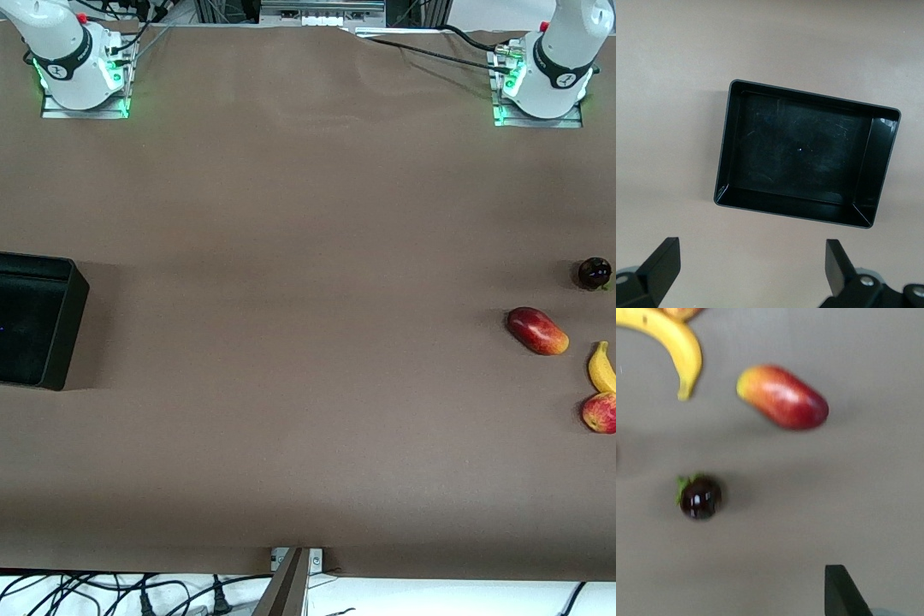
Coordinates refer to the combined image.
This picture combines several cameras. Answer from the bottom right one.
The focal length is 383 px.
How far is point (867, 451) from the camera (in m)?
0.533
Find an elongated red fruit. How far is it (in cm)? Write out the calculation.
Position in the image: (784, 396)
Edges: (744, 370), (820, 425)
Size in pixels = √((820 - 744)² + (425 - 370)²) = 94 px
Physical size ≈ 11.8 cm
Depth = focal length · physical size / size in pixels = 383 · 11.8 / 94 = 48.1 cm
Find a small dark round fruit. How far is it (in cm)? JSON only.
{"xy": [702, 496], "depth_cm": 51.0}
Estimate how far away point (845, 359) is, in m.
0.505
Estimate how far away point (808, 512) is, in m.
0.557
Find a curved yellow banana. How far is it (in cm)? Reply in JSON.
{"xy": [649, 326], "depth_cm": 46.8}
